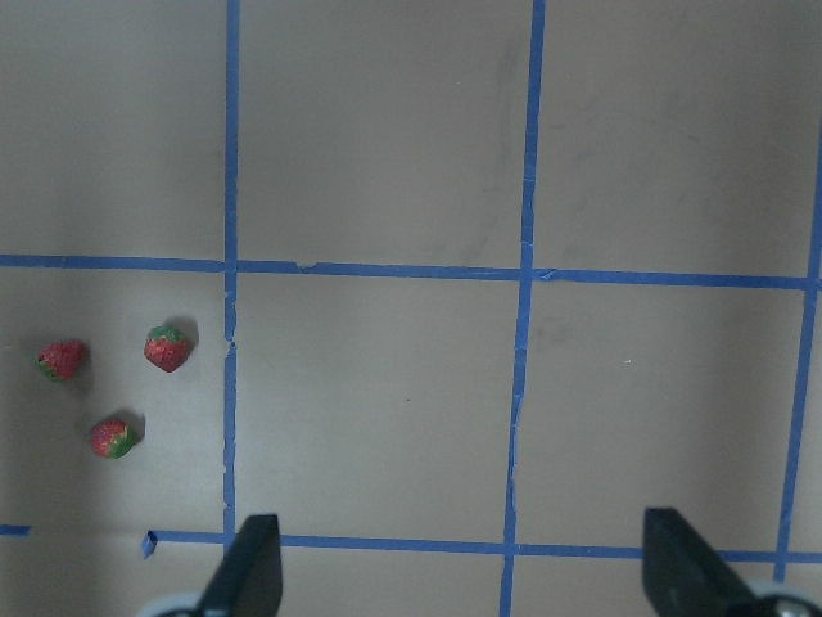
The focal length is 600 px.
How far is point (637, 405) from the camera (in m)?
0.50
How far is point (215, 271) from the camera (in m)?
0.49
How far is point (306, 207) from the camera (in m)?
0.48
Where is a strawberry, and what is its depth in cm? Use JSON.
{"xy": [58, 360], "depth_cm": 47.4}
